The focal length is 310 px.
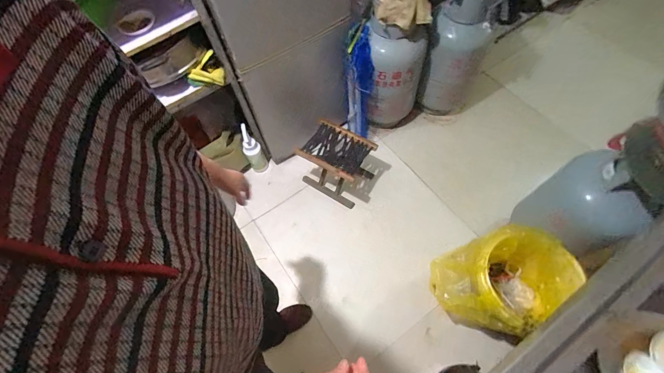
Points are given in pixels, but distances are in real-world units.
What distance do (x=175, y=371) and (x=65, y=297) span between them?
0.315 ft

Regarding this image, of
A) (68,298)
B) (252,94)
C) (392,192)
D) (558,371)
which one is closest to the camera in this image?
(68,298)

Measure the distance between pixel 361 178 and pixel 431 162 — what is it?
0.416 metres

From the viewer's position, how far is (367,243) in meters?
1.480

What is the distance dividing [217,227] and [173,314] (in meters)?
0.102

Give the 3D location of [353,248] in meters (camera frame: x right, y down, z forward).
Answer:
(0.104, 0.296, 1.489)

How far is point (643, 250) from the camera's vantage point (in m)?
0.621

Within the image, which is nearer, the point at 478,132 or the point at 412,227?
the point at 412,227

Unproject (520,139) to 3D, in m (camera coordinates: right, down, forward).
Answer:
(0.983, -0.244, 1.656)

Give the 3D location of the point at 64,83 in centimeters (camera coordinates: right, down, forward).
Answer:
(-17.1, -6.6, 19.7)

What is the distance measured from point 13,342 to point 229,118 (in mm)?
1398

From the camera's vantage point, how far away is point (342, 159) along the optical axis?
1400 mm

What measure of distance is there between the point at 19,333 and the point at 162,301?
3.26 inches

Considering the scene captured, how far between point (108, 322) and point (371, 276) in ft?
4.367

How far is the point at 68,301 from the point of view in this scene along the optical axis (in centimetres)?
16.9

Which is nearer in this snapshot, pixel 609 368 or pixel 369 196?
pixel 609 368

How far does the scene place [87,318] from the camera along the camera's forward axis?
0.176 meters

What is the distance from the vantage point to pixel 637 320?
2.355ft

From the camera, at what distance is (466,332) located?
1.228 m

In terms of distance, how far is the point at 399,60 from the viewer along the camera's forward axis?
135.2 centimetres

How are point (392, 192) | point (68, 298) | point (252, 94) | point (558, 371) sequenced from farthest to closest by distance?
point (392, 192) > point (252, 94) > point (558, 371) > point (68, 298)

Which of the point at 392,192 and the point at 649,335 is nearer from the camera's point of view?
the point at 649,335

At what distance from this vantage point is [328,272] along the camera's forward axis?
1.470 metres
